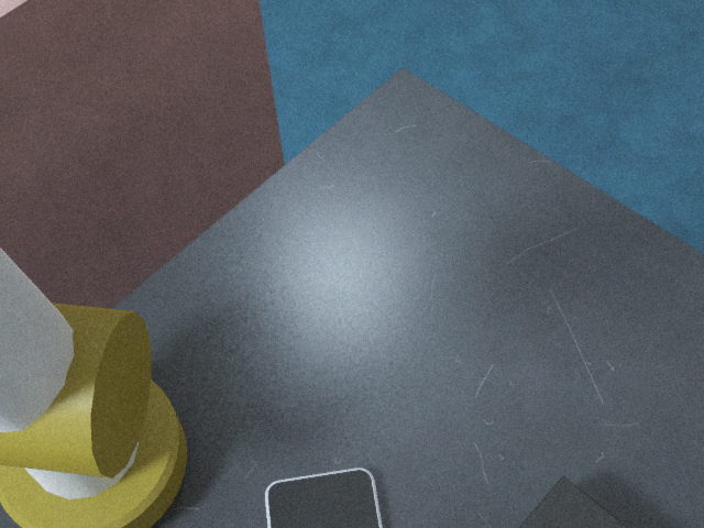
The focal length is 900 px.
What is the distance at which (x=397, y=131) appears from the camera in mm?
756

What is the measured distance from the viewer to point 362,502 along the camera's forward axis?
575 millimetres

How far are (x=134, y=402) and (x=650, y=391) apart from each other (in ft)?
1.14

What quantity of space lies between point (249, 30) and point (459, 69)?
3.364ft

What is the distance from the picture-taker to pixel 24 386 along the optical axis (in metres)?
0.42

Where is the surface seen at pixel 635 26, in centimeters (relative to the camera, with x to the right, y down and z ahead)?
(61.4, -51.4, 194.2)

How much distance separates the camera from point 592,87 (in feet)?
6.07

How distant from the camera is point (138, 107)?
875 millimetres

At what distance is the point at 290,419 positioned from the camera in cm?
61.7

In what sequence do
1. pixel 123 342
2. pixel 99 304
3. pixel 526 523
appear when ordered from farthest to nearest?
pixel 99 304 → pixel 526 523 → pixel 123 342

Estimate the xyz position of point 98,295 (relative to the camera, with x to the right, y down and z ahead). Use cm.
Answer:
(-28.3, 3.5, 100.2)

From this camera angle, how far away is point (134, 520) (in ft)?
1.82

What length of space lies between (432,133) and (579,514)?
34.5 cm

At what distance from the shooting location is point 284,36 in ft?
6.45

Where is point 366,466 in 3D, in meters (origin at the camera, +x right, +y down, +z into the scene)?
(0.010, 0.135, 0.596)

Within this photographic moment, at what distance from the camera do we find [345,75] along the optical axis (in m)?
1.89

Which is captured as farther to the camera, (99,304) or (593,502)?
(99,304)

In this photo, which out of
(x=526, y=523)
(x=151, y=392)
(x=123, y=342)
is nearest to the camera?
(x=123, y=342)

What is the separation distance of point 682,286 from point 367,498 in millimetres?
284

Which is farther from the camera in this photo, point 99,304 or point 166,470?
point 99,304

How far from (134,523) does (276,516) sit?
3.47 inches

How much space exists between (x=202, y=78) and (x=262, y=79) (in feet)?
0.32
